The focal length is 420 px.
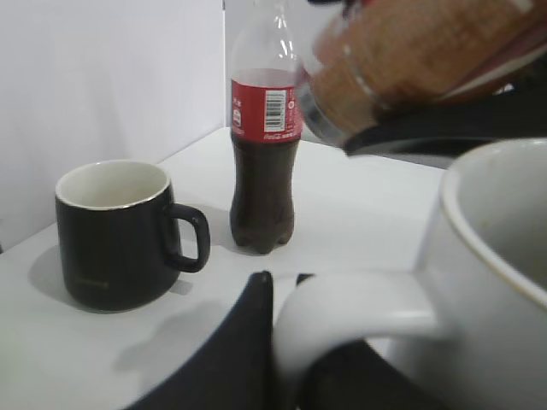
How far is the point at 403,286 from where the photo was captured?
7.9cm

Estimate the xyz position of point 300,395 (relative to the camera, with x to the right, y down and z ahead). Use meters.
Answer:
(0.005, 0.039, 0.080)

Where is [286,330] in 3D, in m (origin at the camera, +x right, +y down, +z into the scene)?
(0.002, 0.026, 0.079)

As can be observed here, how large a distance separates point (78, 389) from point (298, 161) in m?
0.40

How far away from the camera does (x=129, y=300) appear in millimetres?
316

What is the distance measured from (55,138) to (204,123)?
272 mm

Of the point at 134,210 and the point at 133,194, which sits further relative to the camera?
the point at 133,194

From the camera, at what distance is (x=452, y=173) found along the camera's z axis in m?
0.09

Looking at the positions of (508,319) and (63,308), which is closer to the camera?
(508,319)

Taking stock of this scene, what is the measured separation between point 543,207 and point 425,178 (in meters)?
0.47

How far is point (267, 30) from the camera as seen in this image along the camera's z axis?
1.079 feet

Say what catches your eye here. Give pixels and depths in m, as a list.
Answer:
- red-labelled cola bottle (263, 154): 0.351 m
- black mug (115, 235): 0.295 m

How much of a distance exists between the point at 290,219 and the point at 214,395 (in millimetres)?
335

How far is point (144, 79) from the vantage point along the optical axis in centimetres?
50.2

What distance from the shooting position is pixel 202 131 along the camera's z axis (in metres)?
0.65

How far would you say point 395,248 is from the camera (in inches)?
16.34

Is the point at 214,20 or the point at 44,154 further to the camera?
the point at 214,20

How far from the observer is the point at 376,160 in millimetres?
608
